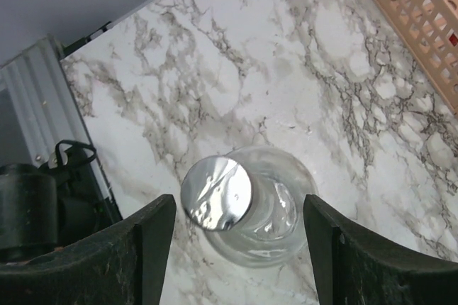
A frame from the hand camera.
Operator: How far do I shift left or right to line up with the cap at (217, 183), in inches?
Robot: 0.4 inches to the left
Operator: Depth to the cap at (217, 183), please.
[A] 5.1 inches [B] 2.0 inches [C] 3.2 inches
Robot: A
